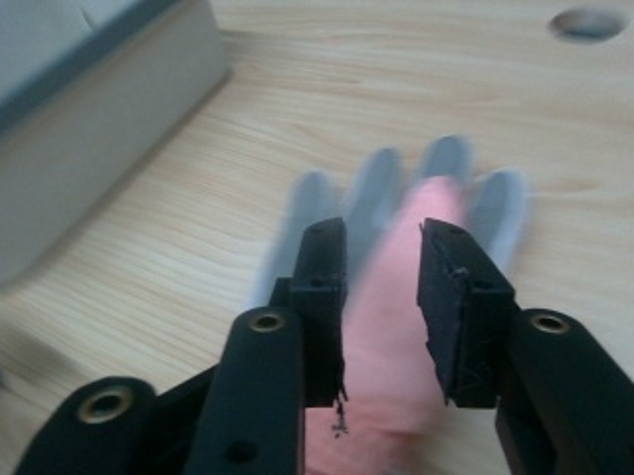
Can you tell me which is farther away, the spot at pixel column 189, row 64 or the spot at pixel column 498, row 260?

The spot at pixel column 189, row 64

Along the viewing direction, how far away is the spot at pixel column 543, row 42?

30.7 cm

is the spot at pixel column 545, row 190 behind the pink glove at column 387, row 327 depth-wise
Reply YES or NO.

YES

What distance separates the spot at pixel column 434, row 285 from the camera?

8.9 cm

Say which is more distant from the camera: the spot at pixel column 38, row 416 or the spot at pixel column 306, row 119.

The spot at pixel column 306, row 119

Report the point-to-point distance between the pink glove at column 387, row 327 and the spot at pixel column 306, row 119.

19.9 cm

